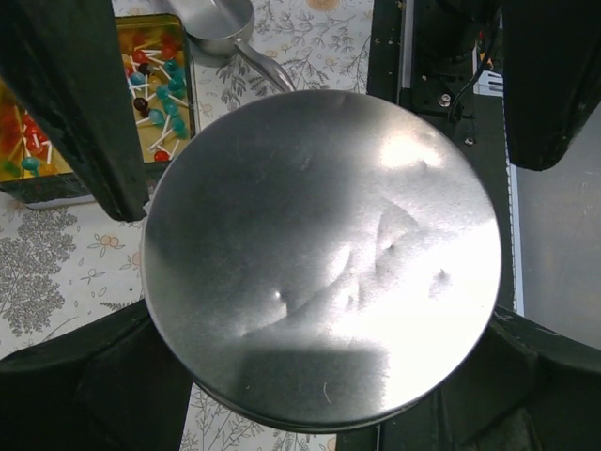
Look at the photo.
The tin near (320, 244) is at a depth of 3.5 inches.
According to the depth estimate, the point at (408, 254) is 3.5 inches from the camera.
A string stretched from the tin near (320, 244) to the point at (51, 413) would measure 2.2 inches.
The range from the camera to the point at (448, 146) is 3.9 inches.
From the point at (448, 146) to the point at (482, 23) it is 14.7 inches.
